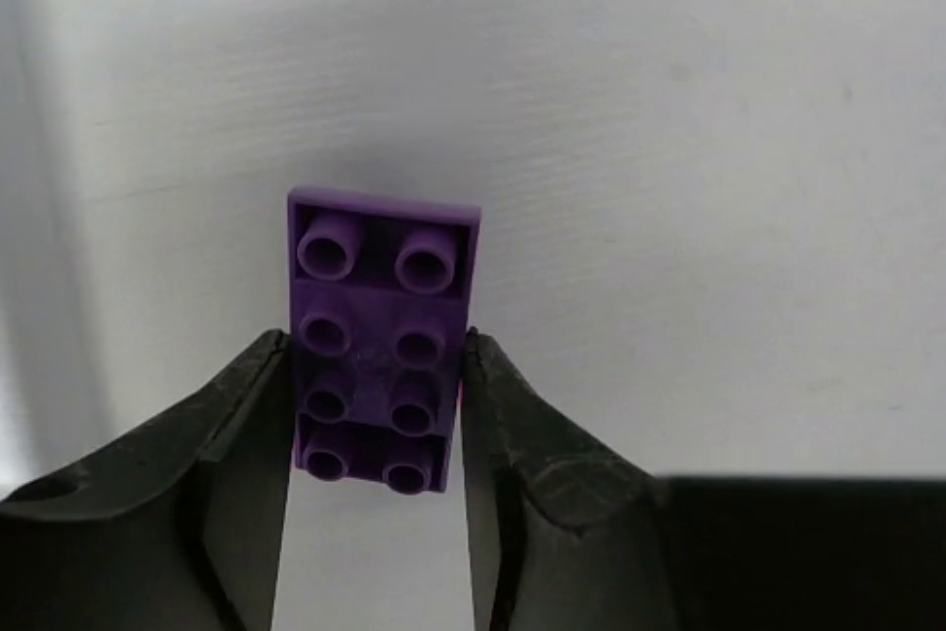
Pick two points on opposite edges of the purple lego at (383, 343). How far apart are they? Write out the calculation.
Real size: about 2.9 cm
Edge pixels: (293, 332), (458, 353)
Apparent size = sqrt((458 - 293)^2 + (353 - 332)^2) = 166 px
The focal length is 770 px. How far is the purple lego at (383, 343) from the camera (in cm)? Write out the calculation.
Distance = focal length * real size / apparent size = 770 * 2.9 / 166 = 13.5 cm
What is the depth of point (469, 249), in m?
0.126
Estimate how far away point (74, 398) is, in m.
0.216
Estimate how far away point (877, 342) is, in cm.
21.7
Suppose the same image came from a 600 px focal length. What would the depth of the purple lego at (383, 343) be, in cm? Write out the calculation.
Distance = focal length * real size / apparent size = 600 * 2.9 / 166 = 10.5 cm
